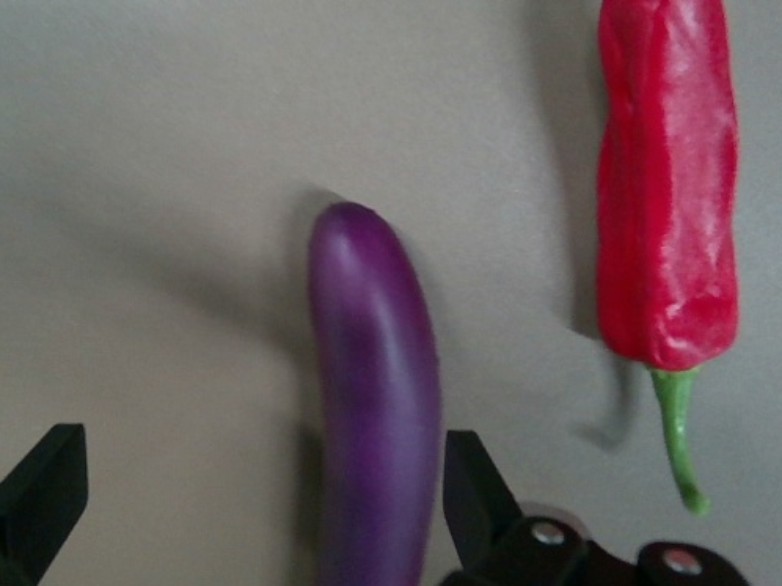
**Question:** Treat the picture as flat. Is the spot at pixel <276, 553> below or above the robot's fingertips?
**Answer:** Below.

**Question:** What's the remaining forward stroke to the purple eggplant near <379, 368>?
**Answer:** About 2.2 centimetres.

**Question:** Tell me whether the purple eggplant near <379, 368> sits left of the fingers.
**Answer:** no

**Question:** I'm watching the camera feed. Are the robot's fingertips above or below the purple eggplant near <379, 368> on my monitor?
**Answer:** Below.

